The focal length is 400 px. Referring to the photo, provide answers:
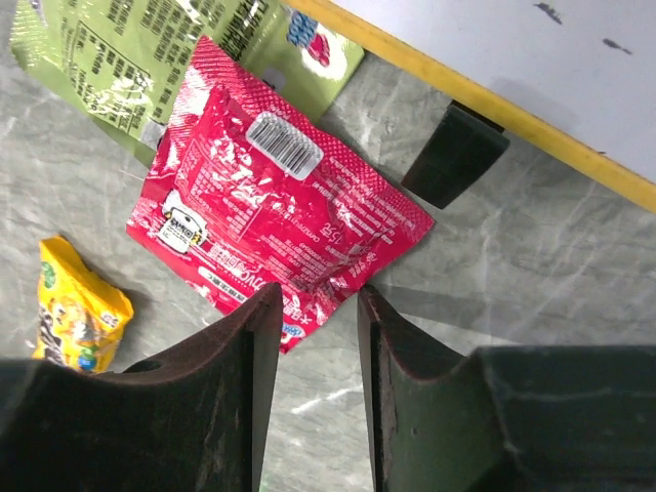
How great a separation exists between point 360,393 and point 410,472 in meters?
0.122

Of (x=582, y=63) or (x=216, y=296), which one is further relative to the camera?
(x=216, y=296)

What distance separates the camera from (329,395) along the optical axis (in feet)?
0.627

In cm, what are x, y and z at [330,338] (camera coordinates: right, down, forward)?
(-0.2, 4.1, 17.2)

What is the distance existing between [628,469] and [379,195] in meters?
0.095

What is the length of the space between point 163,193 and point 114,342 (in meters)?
0.129

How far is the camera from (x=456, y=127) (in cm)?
7.5

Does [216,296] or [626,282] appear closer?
[626,282]

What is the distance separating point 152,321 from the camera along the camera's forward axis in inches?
8.79

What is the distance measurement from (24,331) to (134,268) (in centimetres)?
18.1

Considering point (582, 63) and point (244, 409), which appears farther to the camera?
point (244, 409)

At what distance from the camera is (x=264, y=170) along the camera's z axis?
0.119 metres

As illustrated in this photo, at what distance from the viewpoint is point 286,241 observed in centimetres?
13.0

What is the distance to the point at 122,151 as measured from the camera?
0.168m

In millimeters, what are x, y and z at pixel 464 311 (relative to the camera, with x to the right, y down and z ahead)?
(44, 23, 138)

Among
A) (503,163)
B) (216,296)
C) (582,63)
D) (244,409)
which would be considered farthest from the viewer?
(216,296)

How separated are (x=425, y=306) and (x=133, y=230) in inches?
4.64

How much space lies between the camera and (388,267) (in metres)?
0.142

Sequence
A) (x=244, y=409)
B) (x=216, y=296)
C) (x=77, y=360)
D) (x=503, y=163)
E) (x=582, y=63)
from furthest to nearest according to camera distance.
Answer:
(x=77, y=360)
(x=216, y=296)
(x=503, y=163)
(x=244, y=409)
(x=582, y=63)

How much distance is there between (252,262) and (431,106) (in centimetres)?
7.8

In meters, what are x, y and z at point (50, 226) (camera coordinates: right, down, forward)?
(-0.156, -0.009, 0.219)

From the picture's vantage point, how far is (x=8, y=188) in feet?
0.715

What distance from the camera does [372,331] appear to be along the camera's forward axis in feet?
0.342
